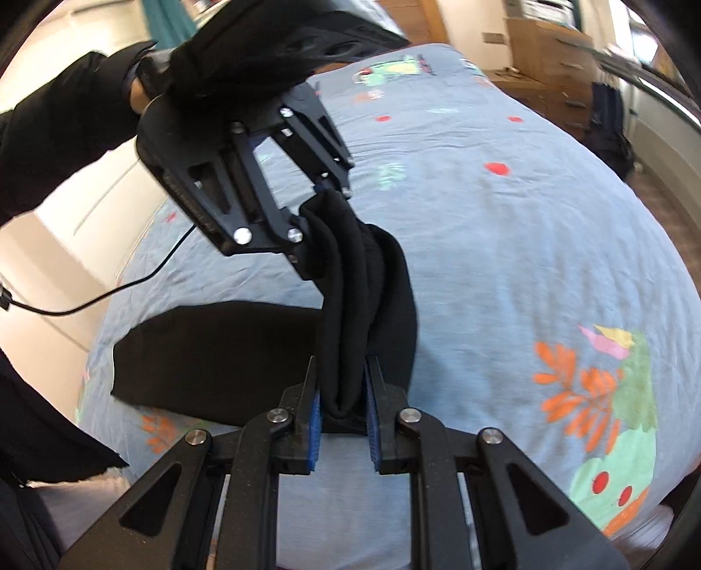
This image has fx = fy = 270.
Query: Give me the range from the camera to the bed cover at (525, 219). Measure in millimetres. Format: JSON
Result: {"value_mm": 301}
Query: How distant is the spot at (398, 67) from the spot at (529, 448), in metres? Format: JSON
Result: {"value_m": 1.376}
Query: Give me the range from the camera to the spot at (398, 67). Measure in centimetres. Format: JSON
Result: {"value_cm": 89.3}
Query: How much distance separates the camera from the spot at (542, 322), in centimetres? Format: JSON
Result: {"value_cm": 22.5}
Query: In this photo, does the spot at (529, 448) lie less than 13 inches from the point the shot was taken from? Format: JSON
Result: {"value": true}
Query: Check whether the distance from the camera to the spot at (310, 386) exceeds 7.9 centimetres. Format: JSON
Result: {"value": true}
